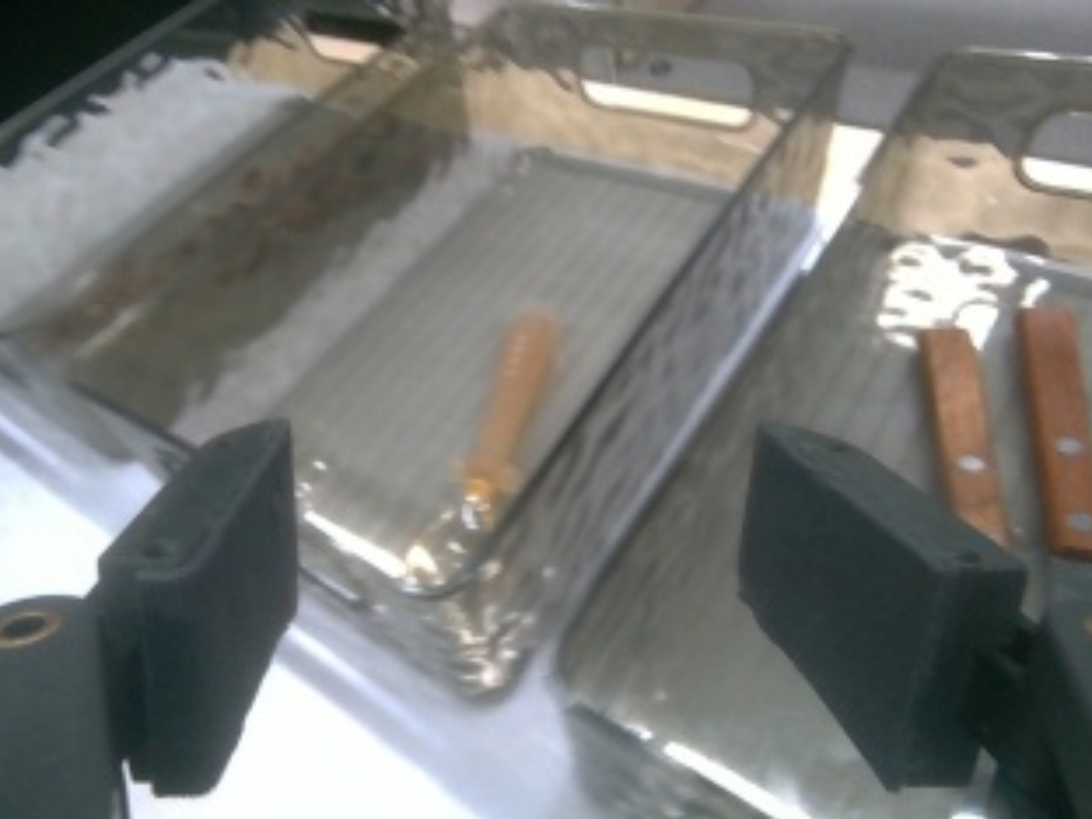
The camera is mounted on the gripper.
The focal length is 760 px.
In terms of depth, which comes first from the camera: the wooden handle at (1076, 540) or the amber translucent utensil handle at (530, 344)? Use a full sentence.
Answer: Comparing the wooden handle at (1076, 540) with the amber translucent utensil handle at (530, 344), the nearer to the camera is the wooden handle.
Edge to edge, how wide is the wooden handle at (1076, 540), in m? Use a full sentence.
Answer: To fit around the wooden handle at (1076, 540), the fingers should spread 0.016 m.
